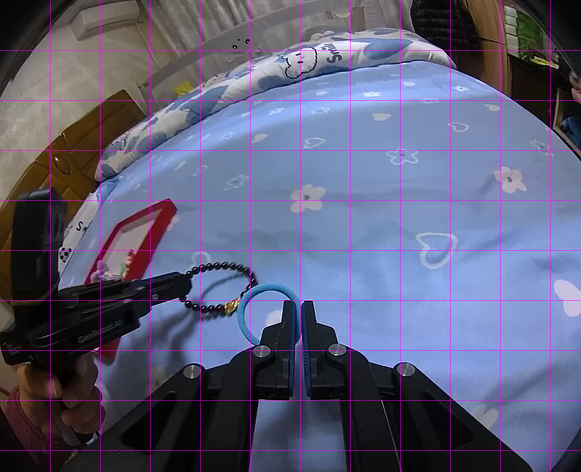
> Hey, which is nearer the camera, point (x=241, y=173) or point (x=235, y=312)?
point (x=235, y=312)
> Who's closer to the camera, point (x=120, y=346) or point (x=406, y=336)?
point (x=406, y=336)
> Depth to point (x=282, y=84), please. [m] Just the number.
0.729
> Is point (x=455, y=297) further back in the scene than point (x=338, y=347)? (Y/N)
Y
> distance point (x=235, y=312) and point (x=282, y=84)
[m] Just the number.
0.909
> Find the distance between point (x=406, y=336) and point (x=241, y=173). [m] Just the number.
0.331
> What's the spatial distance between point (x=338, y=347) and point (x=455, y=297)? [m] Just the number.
0.105
